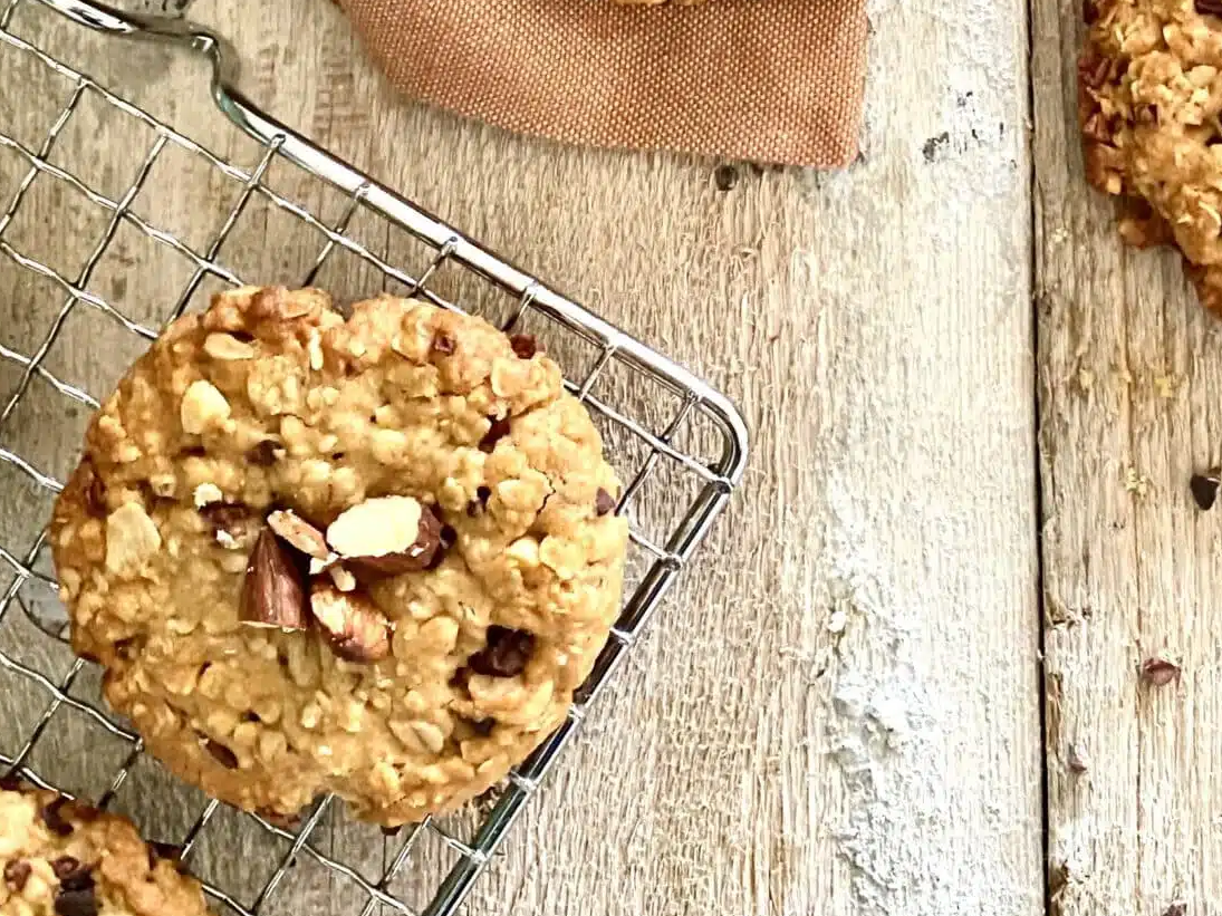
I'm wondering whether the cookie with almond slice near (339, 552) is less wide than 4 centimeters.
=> no
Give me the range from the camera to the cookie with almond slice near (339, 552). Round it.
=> 47 centimeters
